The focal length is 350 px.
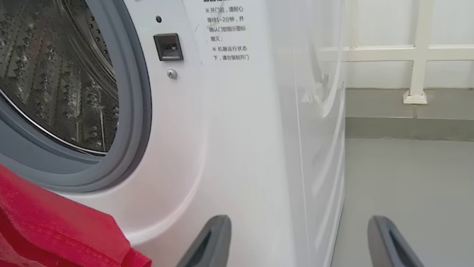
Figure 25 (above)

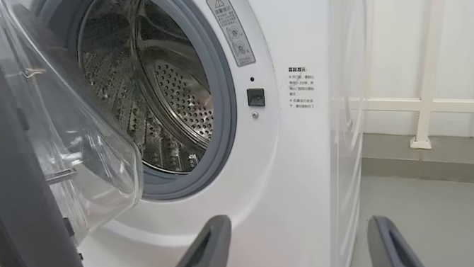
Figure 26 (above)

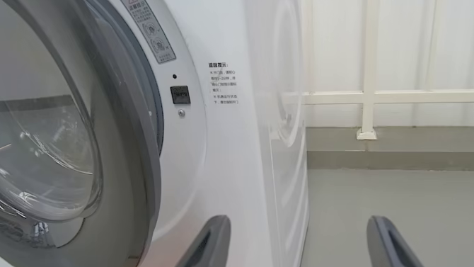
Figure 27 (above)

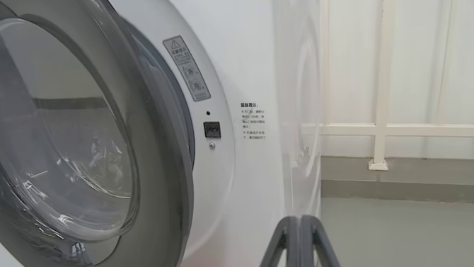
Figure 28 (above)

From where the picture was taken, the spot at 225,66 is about 41 cm away.
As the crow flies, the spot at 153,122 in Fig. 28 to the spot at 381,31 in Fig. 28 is 91 cm.
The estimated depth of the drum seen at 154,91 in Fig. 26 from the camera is 81 cm.
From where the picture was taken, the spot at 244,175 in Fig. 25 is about 31 cm away.
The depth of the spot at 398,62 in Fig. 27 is 111 cm.
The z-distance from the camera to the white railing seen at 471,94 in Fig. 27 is 101 cm.
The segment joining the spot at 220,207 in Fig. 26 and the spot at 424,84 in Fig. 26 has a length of 82 cm.
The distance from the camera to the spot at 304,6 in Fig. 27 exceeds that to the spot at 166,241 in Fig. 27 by 62 cm.
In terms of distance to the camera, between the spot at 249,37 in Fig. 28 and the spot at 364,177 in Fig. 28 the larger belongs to the spot at 364,177 in Fig. 28.
